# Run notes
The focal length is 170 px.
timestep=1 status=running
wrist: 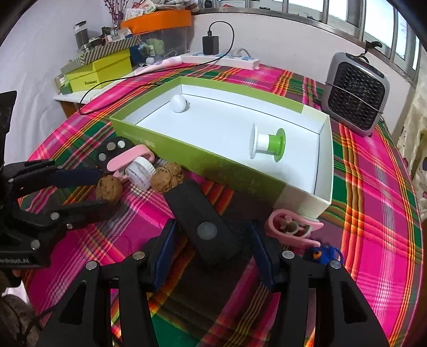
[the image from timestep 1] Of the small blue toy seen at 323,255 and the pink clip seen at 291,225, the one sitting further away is the pink clip.
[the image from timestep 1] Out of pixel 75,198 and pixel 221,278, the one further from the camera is pixel 75,198.
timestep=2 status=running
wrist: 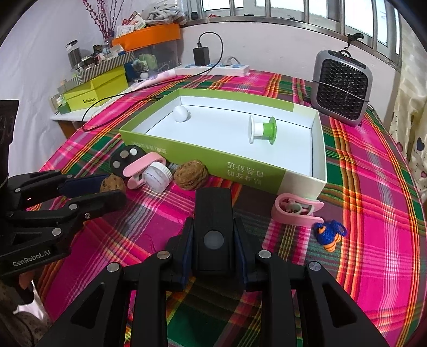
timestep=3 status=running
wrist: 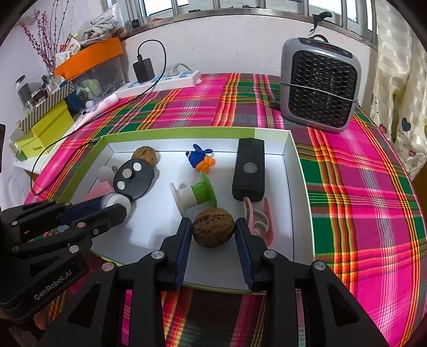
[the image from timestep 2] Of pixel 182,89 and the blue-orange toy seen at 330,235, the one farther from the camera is pixel 182,89.
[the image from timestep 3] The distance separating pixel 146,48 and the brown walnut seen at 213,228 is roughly sixty-five centimetres.
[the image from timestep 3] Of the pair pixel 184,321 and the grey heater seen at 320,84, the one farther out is the grey heater seen at 320,84.
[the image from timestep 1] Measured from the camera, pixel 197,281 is ten centimetres away.
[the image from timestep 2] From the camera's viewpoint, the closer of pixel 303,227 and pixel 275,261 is pixel 275,261.
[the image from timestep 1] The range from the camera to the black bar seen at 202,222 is ten centimetres.
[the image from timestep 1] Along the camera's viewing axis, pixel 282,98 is twenty centimetres out.
